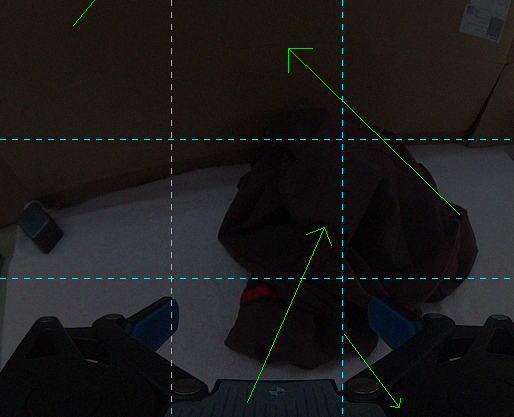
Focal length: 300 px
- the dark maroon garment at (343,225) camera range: 8.5 inches
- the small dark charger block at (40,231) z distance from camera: 12.0 inches
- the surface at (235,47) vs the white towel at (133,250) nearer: the surface at (235,47)
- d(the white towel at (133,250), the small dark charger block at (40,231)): 5.1 inches
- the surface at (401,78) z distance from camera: 12.3 inches
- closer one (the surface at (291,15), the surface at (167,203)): the surface at (291,15)
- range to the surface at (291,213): 9.9 inches
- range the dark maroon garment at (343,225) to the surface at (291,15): 7.7 inches
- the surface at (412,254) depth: 10.0 inches
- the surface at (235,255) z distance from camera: 11.0 inches
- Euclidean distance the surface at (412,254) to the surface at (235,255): 6.6 inches
